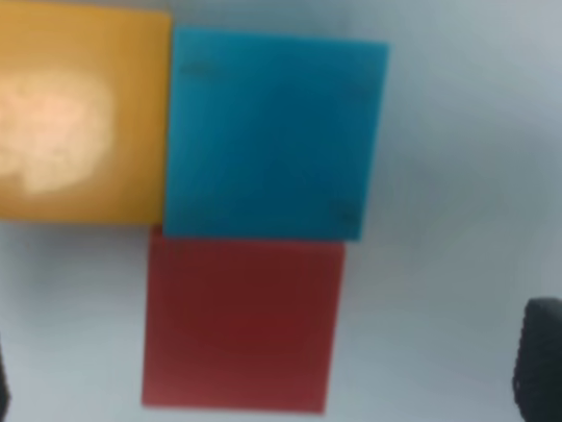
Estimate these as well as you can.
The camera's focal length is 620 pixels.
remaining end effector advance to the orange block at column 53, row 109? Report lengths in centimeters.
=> 1.8 cm
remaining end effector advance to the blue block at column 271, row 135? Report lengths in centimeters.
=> 1.7 cm
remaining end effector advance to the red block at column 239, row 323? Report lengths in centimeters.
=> 1.5 cm
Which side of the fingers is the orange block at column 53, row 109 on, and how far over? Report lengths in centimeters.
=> left by 3.8 cm
